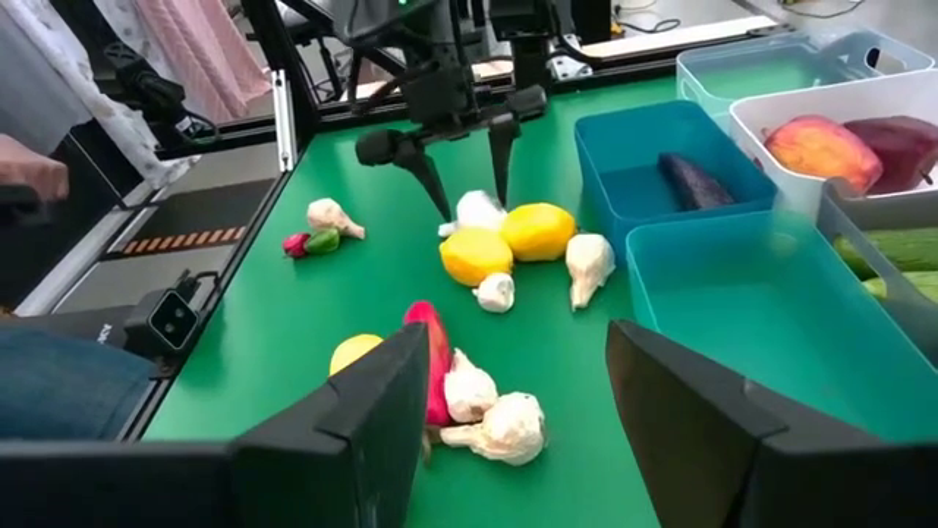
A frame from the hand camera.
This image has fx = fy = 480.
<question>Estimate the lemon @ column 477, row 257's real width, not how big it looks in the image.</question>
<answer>Around 5.8cm across.</answer>
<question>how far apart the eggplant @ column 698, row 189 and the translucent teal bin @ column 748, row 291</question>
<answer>Around 10.7cm.</answer>
